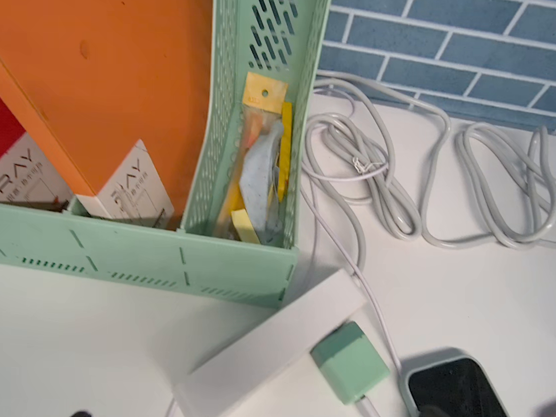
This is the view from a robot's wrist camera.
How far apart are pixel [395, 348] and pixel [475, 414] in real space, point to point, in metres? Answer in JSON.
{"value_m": 0.068}

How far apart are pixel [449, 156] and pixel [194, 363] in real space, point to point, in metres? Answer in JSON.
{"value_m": 0.374}

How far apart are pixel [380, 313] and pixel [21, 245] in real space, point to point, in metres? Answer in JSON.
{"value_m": 0.306}

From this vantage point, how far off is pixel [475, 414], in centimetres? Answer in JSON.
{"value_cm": 26.0}

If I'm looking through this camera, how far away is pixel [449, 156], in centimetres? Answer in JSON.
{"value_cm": 43.6}

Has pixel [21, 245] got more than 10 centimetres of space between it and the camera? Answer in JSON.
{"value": true}

